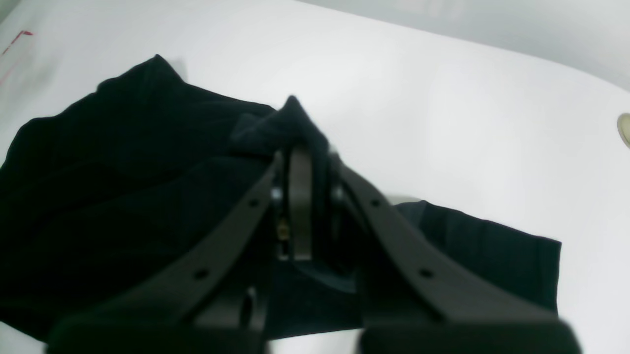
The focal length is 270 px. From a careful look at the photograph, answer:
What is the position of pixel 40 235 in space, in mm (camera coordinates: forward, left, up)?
(255, 264, -56)

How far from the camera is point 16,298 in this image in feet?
0.768

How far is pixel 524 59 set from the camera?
396 millimetres

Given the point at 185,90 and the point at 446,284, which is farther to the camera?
the point at 185,90

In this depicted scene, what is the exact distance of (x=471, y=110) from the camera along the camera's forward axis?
359 mm

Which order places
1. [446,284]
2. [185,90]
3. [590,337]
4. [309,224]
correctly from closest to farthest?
[446,284], [309,224], [590,337], [185,90]

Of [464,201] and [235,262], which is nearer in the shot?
[235,262]

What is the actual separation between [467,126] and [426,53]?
136 millimetres

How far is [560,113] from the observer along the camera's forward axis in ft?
1.165

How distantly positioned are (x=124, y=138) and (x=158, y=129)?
1.50 inches

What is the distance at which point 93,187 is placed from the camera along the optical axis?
27.7cm

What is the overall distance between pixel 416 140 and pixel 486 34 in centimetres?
23.7

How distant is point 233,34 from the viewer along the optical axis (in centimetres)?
43.0

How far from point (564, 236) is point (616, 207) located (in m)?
0.080

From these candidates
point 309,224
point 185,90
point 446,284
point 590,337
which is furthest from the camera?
point 185,90

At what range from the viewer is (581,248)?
0.284m

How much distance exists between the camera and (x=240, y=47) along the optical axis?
41.7 cm

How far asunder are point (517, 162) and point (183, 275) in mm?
387

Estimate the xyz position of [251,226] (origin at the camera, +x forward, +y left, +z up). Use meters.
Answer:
(0.073, 0.017, -0.013)

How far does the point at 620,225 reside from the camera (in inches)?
11.52

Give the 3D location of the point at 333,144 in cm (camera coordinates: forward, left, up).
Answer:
(34.2, -2.3, 4.1)

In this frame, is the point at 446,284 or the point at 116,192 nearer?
the point at 446,284

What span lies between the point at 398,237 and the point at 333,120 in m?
0.303
